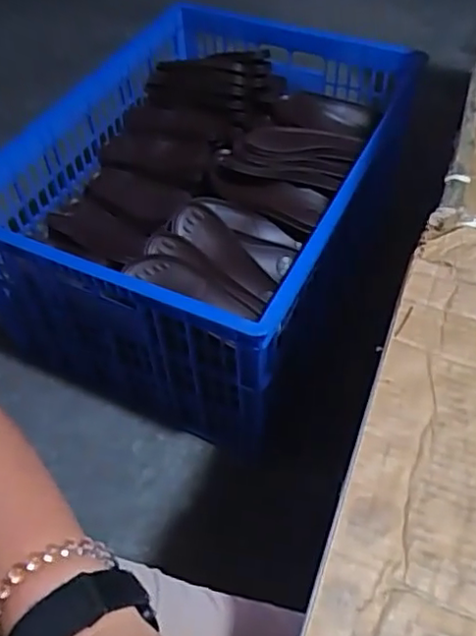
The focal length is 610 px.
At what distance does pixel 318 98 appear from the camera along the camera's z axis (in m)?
1.401

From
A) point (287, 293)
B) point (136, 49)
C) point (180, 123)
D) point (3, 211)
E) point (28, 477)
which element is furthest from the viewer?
point (136, 49)

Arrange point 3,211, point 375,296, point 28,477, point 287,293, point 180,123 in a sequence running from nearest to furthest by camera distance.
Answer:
point 28,477 < point 287,293 < point 375,296 < point 3,211 < point 180,123

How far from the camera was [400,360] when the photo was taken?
385mm

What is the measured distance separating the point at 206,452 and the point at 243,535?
166mm

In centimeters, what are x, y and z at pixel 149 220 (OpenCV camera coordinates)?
(-18.1, -19.9, 123.4)

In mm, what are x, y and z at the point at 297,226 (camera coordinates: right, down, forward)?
(106, -162, 1072)

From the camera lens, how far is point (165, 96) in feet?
4.666

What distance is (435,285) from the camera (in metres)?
0.420

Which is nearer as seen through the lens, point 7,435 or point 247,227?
point 7,435

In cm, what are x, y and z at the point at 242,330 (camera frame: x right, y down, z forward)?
(0.7, 1.7, 84.9)

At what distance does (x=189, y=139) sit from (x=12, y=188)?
0.386 metres

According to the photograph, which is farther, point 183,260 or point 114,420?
point 114,420

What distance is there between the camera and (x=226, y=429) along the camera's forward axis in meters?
1.208

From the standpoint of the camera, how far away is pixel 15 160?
1.157 meters

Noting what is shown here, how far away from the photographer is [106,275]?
2.987 feet

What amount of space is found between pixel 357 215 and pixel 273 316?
279 millimetres

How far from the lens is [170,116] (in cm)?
134.6

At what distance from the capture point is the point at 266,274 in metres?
1.012

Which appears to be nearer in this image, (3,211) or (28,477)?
(28,477)

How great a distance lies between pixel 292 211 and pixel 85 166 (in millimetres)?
528

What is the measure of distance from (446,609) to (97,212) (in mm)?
1093
